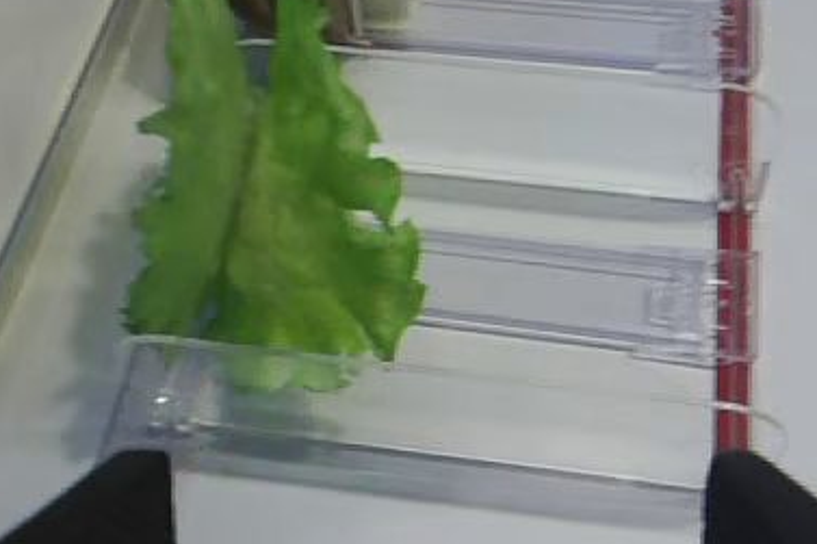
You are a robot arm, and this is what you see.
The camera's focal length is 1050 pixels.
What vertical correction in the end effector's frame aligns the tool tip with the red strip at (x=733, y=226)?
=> down by 43 mm
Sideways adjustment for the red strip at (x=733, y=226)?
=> right by 97 mm
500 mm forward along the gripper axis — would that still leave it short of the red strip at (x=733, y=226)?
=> no
